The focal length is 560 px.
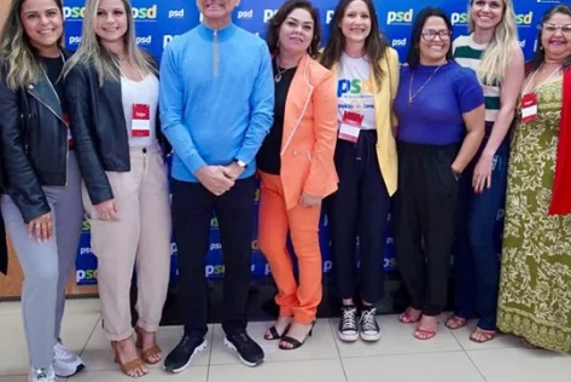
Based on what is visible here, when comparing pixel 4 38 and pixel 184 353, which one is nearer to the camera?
pixel 4 38

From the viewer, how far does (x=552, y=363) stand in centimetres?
268

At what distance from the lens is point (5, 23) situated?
7.18ft

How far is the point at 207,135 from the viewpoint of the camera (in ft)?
8.01

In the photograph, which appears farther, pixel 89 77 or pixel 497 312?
pixel 497 312

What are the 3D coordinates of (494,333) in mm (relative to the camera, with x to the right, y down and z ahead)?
(1086, 730, 2930)

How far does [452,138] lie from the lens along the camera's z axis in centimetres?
266

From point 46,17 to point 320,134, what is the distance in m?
1.22

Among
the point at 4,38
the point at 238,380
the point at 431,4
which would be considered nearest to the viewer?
the point at 4,38

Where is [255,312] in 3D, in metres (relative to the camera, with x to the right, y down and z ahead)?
(-0.16, 0.67, 3.23)

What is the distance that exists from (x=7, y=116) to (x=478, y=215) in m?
2.15

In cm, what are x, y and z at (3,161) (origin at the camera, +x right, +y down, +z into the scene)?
(-105, -12, 215)

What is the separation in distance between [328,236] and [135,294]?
110 centimetres

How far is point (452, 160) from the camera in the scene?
2.71 metres

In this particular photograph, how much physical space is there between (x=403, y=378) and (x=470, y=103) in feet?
4.25

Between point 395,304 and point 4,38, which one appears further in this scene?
point 395,304

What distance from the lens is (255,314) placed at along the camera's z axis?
3215 mm

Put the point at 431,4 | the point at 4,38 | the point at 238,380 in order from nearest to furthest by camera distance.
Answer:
1. the point at 4,38
2. the point at 238,380
3. the point at 431,4

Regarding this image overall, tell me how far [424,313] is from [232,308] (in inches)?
39.3

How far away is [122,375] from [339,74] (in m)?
1.72

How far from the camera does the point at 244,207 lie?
2.59 metres

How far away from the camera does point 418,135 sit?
267 cm

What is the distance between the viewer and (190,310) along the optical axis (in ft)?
8.95
